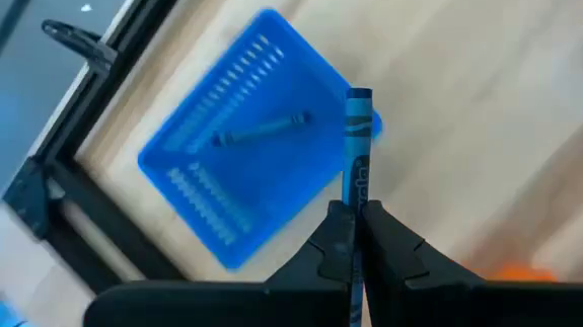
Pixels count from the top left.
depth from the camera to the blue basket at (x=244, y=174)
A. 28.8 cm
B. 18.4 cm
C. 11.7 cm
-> A
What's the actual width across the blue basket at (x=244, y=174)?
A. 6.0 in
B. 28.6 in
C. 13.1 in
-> A
